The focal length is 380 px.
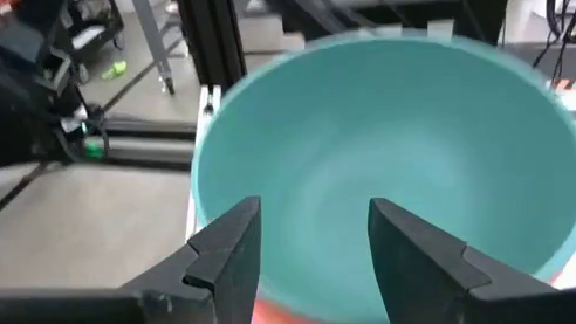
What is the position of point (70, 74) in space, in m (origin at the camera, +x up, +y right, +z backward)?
(0.096, -0.237, -0.397)

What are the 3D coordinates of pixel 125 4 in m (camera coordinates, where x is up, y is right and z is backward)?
(1.128, -1.158, -2.603)

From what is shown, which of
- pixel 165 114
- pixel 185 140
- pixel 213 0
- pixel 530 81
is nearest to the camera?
pixel 530 81

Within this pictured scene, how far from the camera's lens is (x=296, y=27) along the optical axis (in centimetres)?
27.5

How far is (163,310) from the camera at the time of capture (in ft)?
0.124

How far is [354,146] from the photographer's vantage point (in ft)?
0.713

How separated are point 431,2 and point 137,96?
5.997 ft

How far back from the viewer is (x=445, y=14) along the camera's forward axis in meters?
0.612

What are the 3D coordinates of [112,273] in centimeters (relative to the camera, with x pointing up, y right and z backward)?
(-38.1, -60.2, -128.3)

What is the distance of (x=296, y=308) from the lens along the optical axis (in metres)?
0.129

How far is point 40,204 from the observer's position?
1619 mm

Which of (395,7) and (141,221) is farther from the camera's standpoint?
(141,221)

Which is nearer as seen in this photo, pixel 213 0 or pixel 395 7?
pixel 213 0

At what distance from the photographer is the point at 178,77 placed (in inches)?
87.27

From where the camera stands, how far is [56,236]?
1446mm

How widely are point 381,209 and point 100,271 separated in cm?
142.4

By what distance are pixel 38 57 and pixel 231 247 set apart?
39.8 centimetres

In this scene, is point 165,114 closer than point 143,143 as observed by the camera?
No

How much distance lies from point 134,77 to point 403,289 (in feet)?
8.039

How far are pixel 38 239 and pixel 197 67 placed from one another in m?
1.500

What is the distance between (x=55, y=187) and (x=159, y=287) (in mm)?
1952

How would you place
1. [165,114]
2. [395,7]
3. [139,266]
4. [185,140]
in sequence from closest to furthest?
[185,140] < [395,7] < [139,266] < [165,114]

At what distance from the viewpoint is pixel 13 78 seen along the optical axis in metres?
0.364
